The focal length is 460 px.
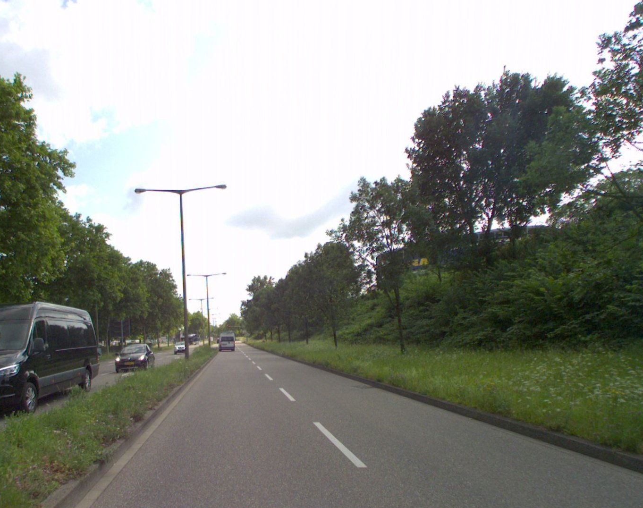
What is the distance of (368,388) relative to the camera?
14134 mm

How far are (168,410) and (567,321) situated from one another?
14447mm

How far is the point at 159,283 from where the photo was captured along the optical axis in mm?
72075

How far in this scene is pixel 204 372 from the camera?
2062 cm

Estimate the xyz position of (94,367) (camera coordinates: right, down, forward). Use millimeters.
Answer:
(-7174, 3421, 13079)

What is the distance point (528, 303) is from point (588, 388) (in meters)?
10.4

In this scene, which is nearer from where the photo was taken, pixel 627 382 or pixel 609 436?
pixel 609 436

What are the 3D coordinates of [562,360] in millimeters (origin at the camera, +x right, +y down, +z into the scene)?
(6219, 2905, 13514)

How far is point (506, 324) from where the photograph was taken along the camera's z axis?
20.7m

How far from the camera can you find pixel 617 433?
6422 mm

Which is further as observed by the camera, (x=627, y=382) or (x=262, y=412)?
(x=627, y=382)

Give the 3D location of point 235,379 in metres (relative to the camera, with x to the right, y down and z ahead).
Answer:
(-3.31, 4.67, 16.78)

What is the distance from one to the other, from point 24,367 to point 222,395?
16.6 feet

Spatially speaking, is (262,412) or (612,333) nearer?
(262,412)

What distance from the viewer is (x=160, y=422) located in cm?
778

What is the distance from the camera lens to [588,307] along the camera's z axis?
1611 cm

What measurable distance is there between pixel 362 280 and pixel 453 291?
603cm

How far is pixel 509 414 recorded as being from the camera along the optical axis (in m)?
8.33

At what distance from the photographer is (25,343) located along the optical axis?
36.2 ft

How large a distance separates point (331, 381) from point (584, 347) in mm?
7660

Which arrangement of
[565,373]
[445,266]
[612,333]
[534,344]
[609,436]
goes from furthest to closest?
[445,266] → [534,344] → [612,333] → [565,373] → [609,436]

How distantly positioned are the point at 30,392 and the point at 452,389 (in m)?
9.73

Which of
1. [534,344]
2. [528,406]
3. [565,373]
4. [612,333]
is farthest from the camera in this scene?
[534,344]
